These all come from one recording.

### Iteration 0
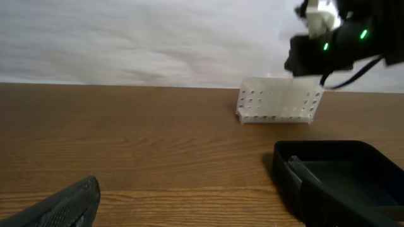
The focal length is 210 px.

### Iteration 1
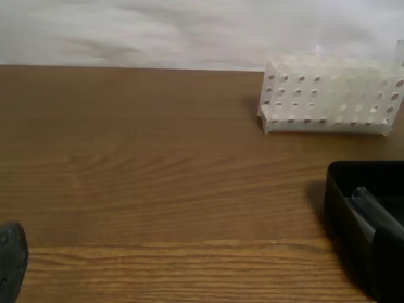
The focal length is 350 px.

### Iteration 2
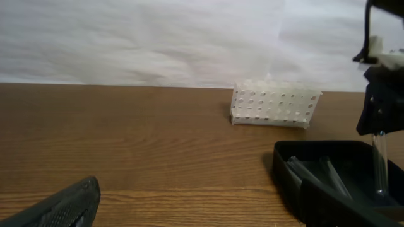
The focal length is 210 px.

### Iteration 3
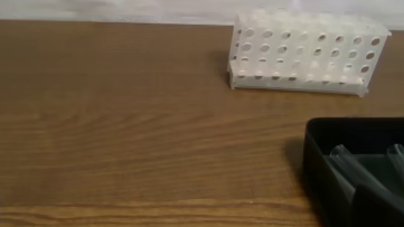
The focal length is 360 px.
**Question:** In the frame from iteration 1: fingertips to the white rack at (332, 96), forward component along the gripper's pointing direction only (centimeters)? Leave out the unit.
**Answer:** 36.4

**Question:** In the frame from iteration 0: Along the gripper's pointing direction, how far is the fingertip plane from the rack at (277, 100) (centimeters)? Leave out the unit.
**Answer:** 36.4

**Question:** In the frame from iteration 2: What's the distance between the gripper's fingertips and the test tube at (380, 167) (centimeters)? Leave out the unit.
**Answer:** 35.5

